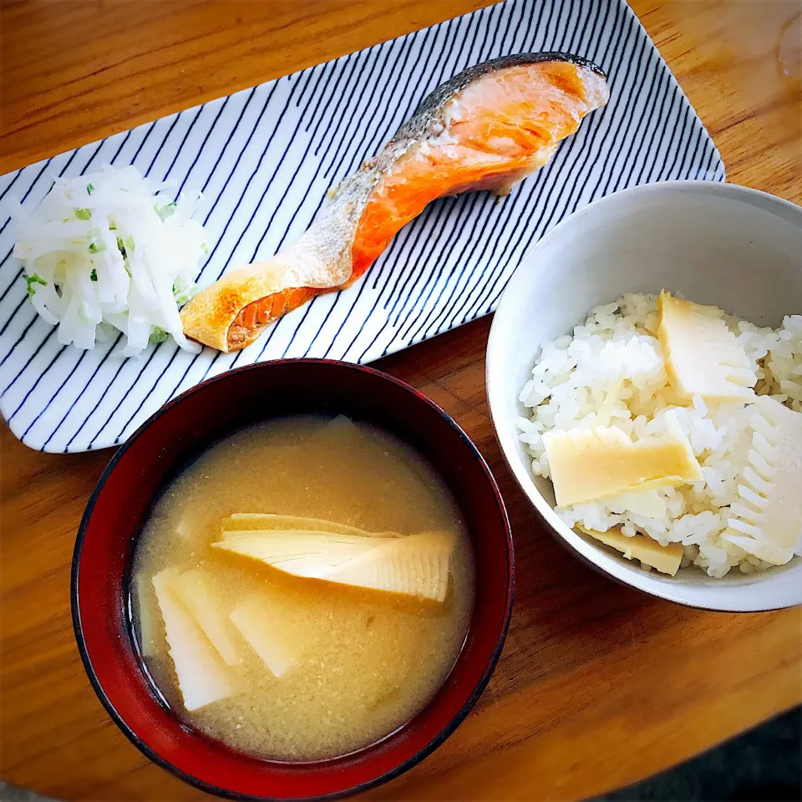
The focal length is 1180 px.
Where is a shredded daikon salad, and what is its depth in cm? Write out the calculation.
Position in the image: (110, 258)
Opposite edges: (13, 203), (199, 347)
Size in pixels = √((199 - 13)² + (347 - 203)²) = 235 px
True size ≈ 7.5 cm
Distance = focal length × true size / size in pixels = 1180 × 7.5 / 235 = 37.7 cm
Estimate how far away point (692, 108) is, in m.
0.394
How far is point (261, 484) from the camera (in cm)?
33.6
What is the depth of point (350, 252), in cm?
37.8
